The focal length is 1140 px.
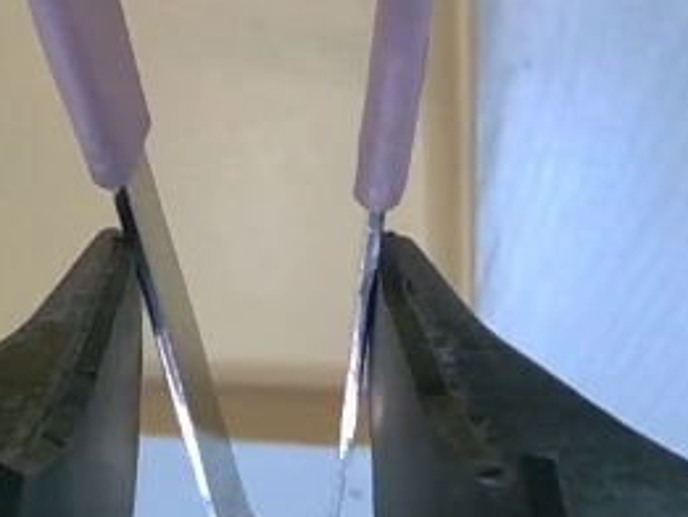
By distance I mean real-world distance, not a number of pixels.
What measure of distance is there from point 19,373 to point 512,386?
0.041 metres

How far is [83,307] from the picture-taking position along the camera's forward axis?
11.1 cm

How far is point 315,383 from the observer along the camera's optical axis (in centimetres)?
28.7

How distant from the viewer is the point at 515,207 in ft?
0.740

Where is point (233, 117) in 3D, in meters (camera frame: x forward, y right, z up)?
(0.210, -0.021, 0.027)

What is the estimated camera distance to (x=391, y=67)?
0.131m

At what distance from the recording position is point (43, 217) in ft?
0.795

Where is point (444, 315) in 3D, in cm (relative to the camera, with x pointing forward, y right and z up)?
(11.3, 1.0, -0.5)

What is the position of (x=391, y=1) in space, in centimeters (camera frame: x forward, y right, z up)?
(12.5, 0.5, 2.9)

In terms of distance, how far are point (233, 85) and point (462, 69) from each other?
4.1 cm

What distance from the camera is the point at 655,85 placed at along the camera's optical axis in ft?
0.641

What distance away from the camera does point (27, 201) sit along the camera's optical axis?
238 millimetres

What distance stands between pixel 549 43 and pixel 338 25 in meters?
0.035

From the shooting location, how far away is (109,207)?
23.6 cm

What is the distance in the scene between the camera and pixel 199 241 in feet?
0.800
